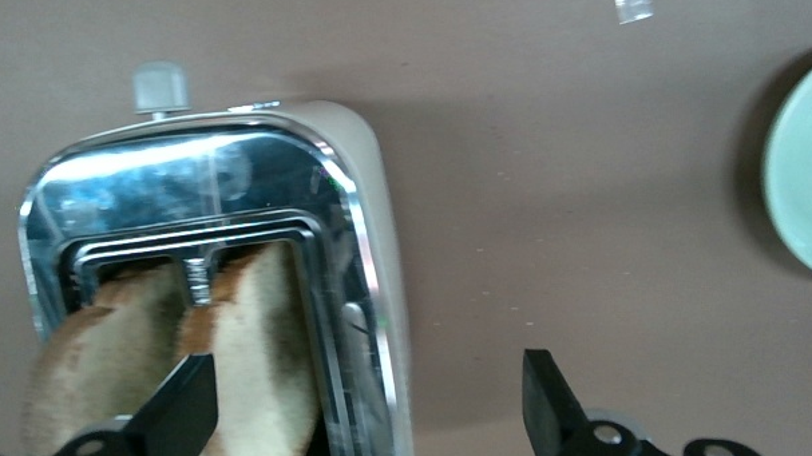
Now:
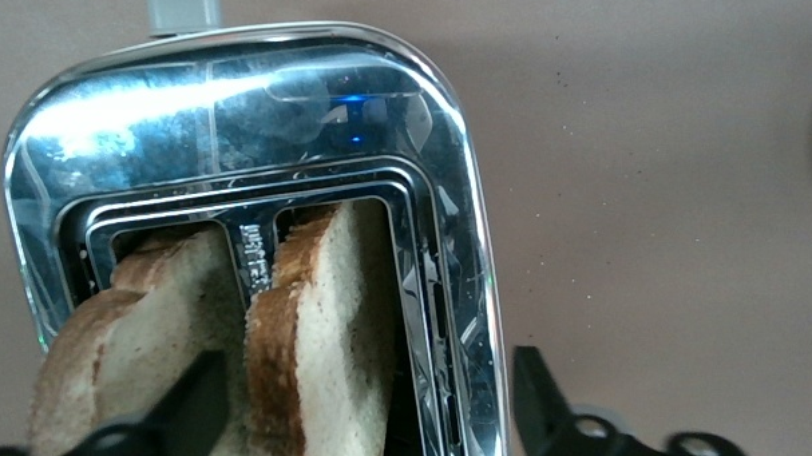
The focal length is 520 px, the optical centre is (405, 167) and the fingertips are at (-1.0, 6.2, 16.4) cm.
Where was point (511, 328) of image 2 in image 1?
[458, 348]
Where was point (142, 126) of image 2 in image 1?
[118, 187]
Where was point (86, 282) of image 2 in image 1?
[76, 301]
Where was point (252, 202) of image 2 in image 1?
[197, 242]
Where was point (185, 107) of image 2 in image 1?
[149, 174]
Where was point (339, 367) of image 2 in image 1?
[259, 367]
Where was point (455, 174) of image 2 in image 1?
[344, 224]
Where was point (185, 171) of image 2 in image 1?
[147, 220]
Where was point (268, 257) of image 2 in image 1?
[209, 283]
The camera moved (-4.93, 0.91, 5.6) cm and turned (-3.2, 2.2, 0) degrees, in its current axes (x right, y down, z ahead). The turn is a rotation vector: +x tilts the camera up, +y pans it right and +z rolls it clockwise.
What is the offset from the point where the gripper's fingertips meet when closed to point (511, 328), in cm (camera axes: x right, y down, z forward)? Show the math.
Match in image 1: (458, 348)
Lens distortion: small
With the camera's turn undone = (458, 348) rotated by (3.2, -2.2, 0) degrees = (437, 316)
Disparity in x = 437 - 511 = -74 px
Pixels from centre = 437 - 405 = 32 px
Depth = (focal length * move right - pixels from centre * move ahead) / disparity = (520 * (-4.93) - 32 * 5.6) / (-74) = (-2563.6 - 179.2) / (-74) = -2742.8 / (-74) = 37.1 cm
Right of the camera = (x - centre x) * depth / focal length = (511 - 405) * 37.1 / 520 = 7.6 cm
Down from the camera = (y - centre y) * depth / focal length = (328 - 167) * 37.1 / 520 = 11.5 cm
Offset = (right, down, depth) - fingertips = (7.6, 11.5, 37.1) - (-1.0, 6.2, 16.4) = (8.6, 5.3, 20.7) cm
Would closing now pinch that exact spot? no
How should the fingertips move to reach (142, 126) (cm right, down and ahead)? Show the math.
Match in image 1: (118, 187)
Lens distortion: small
With the camera's turn undone = (118, 187) rotated by (3.2, -2.2, 0) degrees = (92, 158)
Disparity in x = 92 - 142 = -50 px
Pixels from centre = 92 - 405 = -313 px
Depth = (focal length * move right - pixels from centre * move ahead) / disparity = (520 * (-4.93) - (-313) * 5.6) / (-50) = (-2563.6 - (-1752.8)) / (-50) = -810.8 / (-50) = 16.2 cm
Right of the camera = (x - centre x) * depth / focal length = (142 - 405) * 16.2 / 520 = -8.2 cm
Down from the camera = (y - centre y) * depth / focal length = (126 - 167) * 16.2 / 520 = -1.3 cm
Offset = (right, down, depth) - fingertips = (-8.2, -1.3, 16.2) - (-1.0, 6.2, 16.4) = (-7.2, -7.5, -0.2) cm
Would closing now pinch that exact spot? no
